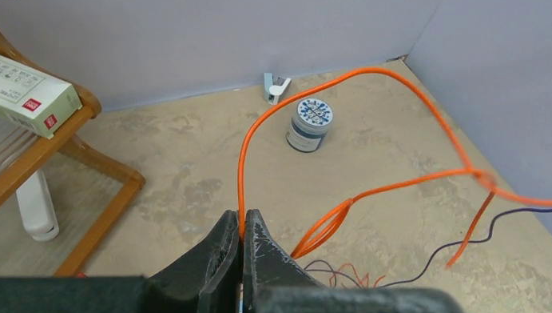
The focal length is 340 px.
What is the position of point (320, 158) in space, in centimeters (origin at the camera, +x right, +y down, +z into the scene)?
(7.6, 0.3, 59.7)

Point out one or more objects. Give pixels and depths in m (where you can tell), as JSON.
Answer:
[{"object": "thin orange cable", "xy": [366, 72]}, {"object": "small box", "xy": [10, 92], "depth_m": 0.325}, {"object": "dark cable", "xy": [523, 210]}]

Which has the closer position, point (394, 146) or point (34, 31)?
point (34, 31)

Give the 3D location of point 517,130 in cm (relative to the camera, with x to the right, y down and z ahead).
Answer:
(44.1, -4.8, 64.0)

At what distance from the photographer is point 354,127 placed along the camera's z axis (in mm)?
652

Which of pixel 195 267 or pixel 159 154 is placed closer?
pixel 195 267

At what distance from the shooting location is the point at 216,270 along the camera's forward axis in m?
0.081

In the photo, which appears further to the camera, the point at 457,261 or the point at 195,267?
the point at 457,261

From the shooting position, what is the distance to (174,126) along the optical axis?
57.4 cm

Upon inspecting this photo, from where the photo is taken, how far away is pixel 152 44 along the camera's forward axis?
0.509m

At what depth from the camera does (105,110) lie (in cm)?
56.6

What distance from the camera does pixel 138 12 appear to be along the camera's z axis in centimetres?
45.8

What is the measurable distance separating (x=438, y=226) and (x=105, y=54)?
580 mm

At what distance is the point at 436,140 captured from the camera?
0.676 m

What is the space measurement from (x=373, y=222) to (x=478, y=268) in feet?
0.570

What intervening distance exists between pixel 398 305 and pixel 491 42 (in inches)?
30.02

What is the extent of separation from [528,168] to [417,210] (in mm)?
244

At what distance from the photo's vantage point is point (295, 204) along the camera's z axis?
0.535 m
